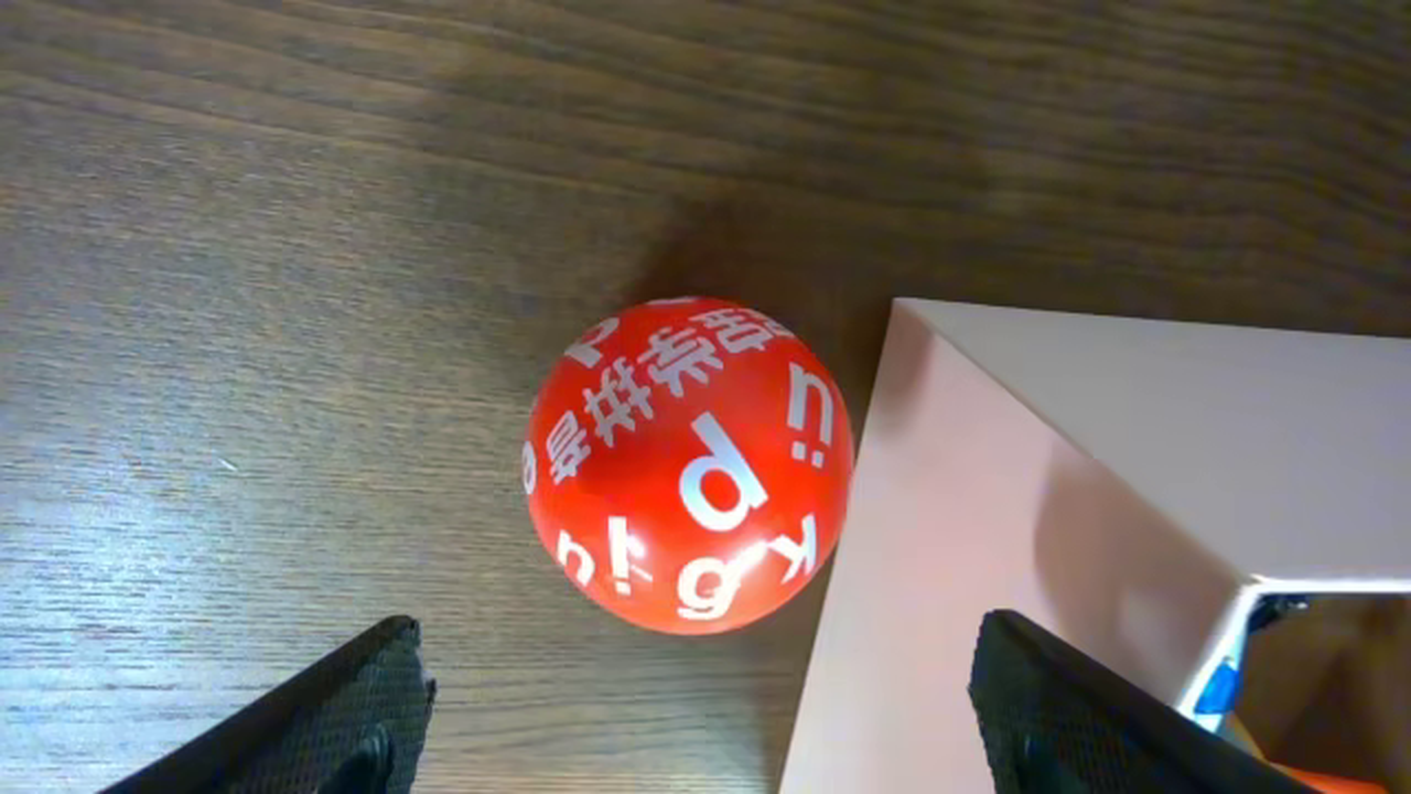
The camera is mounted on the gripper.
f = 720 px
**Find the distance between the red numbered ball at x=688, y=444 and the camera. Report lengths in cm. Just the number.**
11.1

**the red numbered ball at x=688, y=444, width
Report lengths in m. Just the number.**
0.058

